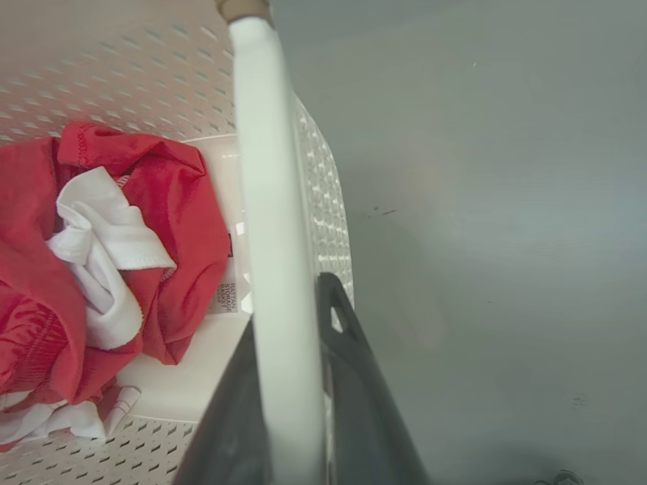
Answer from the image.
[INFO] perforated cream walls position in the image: (56, 76)
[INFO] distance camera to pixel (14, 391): 17.7 centimeters
